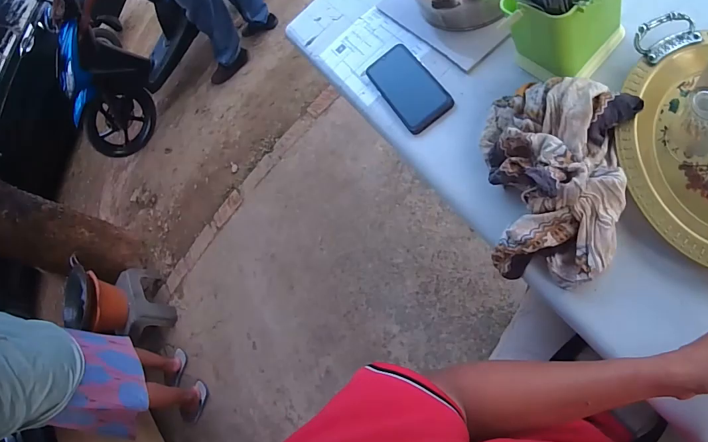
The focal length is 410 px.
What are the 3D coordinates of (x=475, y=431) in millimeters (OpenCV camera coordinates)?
(101, 197, 330)

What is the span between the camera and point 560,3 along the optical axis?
0.33m

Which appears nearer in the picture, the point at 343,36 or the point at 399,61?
the point at 399,61

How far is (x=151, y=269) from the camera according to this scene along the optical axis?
1.91 meters

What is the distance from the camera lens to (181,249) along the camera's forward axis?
6.067 ft

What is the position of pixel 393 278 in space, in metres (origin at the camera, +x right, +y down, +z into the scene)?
(0.117, 0.175, 1.240)

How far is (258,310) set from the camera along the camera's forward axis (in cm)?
151.1

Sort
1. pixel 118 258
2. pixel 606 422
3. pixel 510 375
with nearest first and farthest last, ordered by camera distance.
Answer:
pixel 510 375, pixel 606 422, pixel 118 258

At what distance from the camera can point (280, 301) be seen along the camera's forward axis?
1.47 m

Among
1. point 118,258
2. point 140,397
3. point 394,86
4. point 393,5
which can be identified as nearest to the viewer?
point 394,86

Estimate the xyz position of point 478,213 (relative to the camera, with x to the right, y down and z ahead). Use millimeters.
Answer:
(158, -8, 501)

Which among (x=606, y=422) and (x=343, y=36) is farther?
(x=343, y=36)

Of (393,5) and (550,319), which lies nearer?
(550,319)

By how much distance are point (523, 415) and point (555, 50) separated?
40.3cm

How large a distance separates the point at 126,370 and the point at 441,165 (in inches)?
54.53

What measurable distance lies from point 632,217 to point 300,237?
1.21 metres

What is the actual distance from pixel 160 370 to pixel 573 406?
1898mm

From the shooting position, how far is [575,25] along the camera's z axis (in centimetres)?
35.7

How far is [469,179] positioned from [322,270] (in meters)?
0.94

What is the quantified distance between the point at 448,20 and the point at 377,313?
904 millimetres

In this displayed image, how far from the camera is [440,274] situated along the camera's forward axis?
1173 millimetres

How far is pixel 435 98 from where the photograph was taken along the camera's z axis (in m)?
0.56

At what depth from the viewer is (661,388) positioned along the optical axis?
0.26 metres
